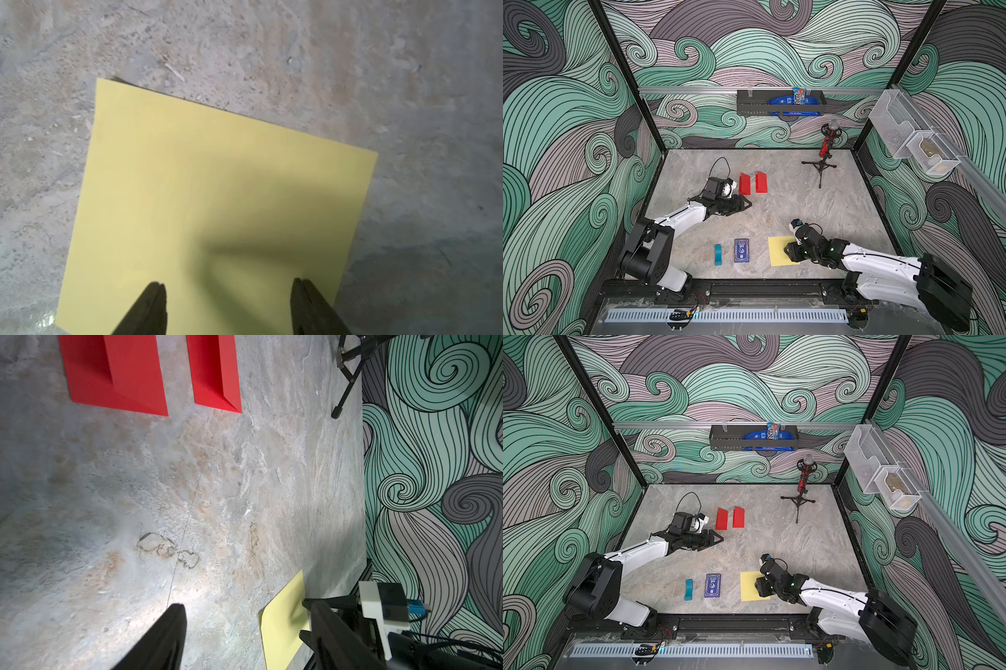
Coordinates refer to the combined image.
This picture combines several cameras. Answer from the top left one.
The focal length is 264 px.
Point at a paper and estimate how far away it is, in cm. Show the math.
Pixel: (207, 183)
Edges: (76, 218), (338, 289)
Span in pixels = sqrt((338 - 76)^2 + (289 - 218)^2) = 271 px
Actual span ≈ 11.8 cm
Depth = focal length * actual span / span in pixels = 264 * 11.8 / 271 = 11.5 cm
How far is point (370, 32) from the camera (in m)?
0.093
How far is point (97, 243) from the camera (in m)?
0.124
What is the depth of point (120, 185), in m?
0.121
